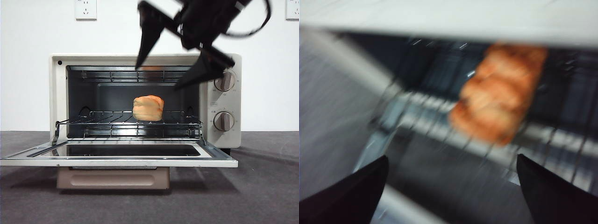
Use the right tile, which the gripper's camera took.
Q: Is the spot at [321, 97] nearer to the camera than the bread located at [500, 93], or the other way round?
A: bread located at [500, 93]
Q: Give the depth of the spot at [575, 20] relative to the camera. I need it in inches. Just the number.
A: 2.7
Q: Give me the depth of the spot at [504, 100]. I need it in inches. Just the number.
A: 6.3
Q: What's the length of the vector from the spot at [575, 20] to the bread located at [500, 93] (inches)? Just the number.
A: 3.7
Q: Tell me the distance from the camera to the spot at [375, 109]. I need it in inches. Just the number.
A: 15.3
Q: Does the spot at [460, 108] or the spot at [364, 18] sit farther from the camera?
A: spot at [460, 108]
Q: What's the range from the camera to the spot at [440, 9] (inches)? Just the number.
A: 4.0
